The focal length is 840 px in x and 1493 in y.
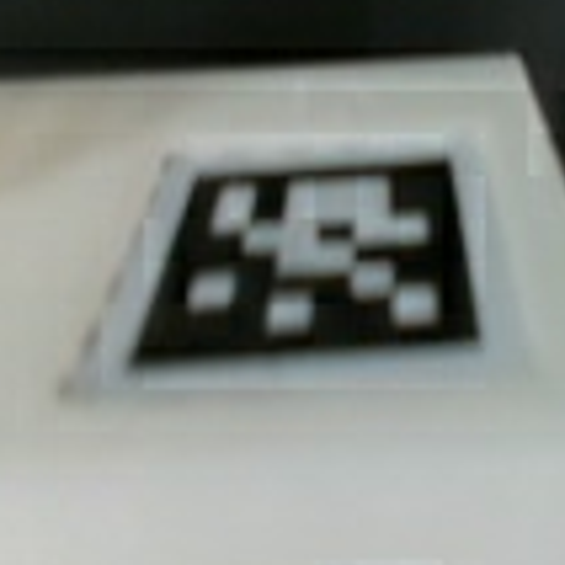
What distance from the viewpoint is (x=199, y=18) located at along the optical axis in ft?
0.32

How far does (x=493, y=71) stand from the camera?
0.10m

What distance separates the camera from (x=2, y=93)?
10.1cm

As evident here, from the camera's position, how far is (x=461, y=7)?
0.314 ft

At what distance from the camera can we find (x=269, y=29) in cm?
9.8

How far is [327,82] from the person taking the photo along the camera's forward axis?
3.91 inches

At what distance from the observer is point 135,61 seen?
3.91 inches

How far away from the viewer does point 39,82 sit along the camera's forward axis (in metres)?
0.10

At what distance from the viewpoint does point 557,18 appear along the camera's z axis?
9.5 centimetres
